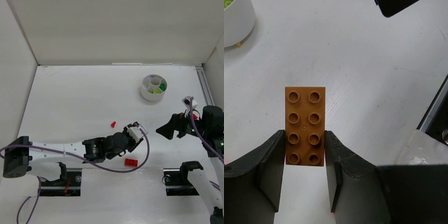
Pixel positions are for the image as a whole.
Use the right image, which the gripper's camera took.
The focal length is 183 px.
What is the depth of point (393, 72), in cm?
35.4
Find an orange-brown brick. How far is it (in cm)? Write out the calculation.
Pixel: (305, 112)
Edges: (305, 86), (305, 165)
Size in the image = 165 − 86 = 79 px
True size ≈ 6.2 cm
Distance = focal length × true size ÷ size in the image = 183 × 6.2 ÷ 79 = 14.4 cm
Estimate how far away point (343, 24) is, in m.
0.408
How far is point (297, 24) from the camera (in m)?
0.422
